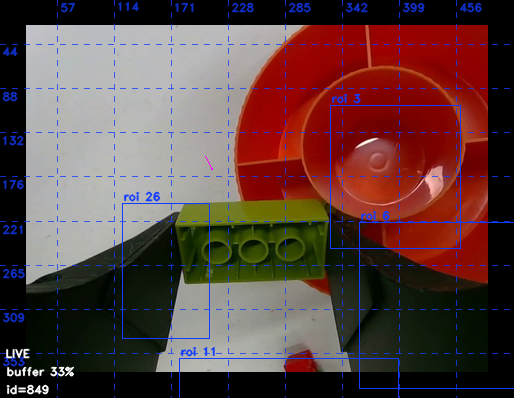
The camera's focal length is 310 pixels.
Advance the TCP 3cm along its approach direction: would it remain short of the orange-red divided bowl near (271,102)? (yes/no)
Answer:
yes
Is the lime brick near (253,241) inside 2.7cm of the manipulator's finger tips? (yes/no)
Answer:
yes
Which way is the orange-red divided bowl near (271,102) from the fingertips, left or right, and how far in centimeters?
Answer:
right 1.0
